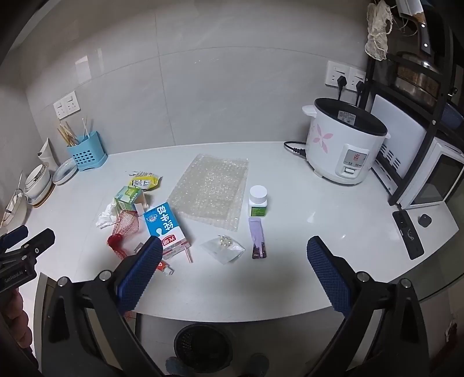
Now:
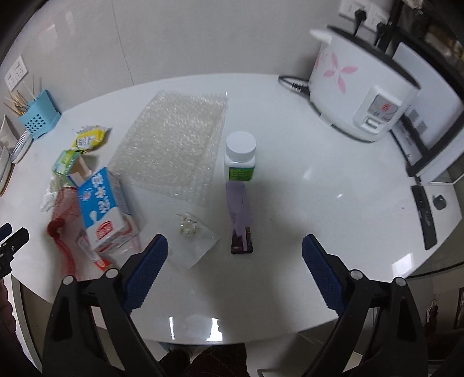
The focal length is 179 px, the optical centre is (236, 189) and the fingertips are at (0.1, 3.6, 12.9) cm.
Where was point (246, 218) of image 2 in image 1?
[262, 238]
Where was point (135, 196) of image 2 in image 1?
[186, 224]
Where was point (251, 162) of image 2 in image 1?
[264, 204]
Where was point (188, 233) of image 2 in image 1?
[225, 245]
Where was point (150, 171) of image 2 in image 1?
[198, 209]
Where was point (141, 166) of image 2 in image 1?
[191, 205]
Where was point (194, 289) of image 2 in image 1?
[228, 281]
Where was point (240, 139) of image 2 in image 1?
[257, 189]
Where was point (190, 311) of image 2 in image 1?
[225, 296]
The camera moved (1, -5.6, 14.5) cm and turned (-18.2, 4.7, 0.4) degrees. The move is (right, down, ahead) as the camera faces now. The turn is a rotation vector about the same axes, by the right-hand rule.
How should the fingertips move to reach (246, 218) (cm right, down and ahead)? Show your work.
Match in image 1: (262, 238)
Lens distortion: small
Without the rotation = (262, 238) rotated by (18.2, -4.7, -0.4) degrees = (247, 180)
Shift in y = 180 - 218 = -38 px
Pixels from centre = 180 - 189 = -9 px
Depth = (focal length × move down - pixels from centre × move ahead) / shift = (179 × (-5.6) - (-9) × 14.5) / (-38) = (-1002.4 - (-130.5)) / (-38) = -871.9 / (-38) = 22.9 cm
Right of the camera ≈ 1.4 cm
Down from the camera ≈ 3.8 cm
From the fingertips = (right, down, depth) - fingertips = (1.4, 3.8, 22.9) - (0.1, 3.6, 12.9) = (1.3, 0.2, 10.0) cm
Between the fingers? no
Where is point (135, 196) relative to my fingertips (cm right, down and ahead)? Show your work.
Match in image 1: (186, 224)
Lens distortion: too large to triangulate
Depth by eye ≈ 24.1 cm
Right of the camera ≈ -15.3 cm
Down from the camera ≈ 1.1 cm
From the fingertips = (right, down, depth) - fingertips = (-15.3, 1.1, 24.1) - (0.1, 3.6, 12.9) = (-15.4, -2.5, 11.2) cm
Between the fingers? no
